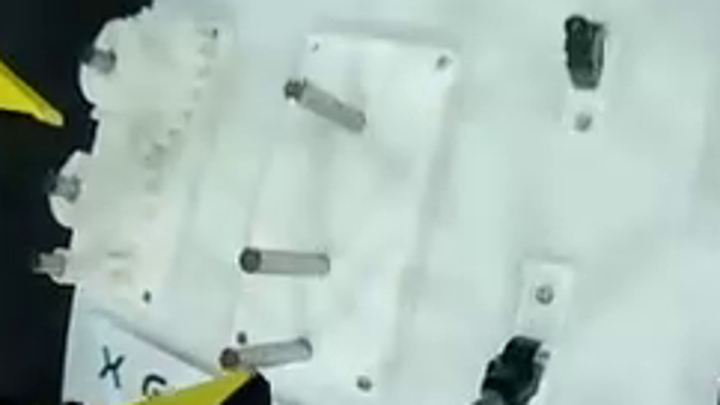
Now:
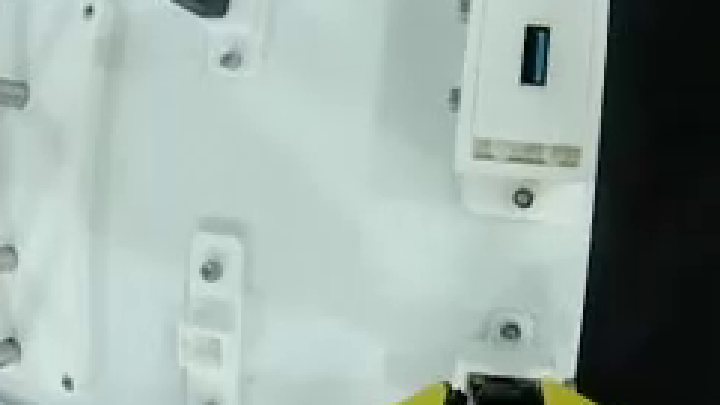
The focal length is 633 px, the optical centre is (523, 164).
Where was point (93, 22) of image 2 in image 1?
[446, 72]
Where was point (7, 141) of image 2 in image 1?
[331, 159]
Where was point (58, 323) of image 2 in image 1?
[362, 328]
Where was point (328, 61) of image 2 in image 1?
[663, 136]
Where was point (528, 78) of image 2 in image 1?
out of view
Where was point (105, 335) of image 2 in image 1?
[412, 342]
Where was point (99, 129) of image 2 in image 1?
[438, 164]
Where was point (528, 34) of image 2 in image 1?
out of view
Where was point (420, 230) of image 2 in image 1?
out of view
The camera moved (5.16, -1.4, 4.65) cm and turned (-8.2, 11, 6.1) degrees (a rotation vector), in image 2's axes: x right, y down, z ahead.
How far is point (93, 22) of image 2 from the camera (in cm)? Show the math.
Same point in image 1: (446, 72)
Lens distortion: too large to triangulate
Depth ≈ 14.7 cm
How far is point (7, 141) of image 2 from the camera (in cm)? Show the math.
Same point in image 1: (331, 159)
Lens distortion: too large to triangulate
Depth ≈ 14.7 cm
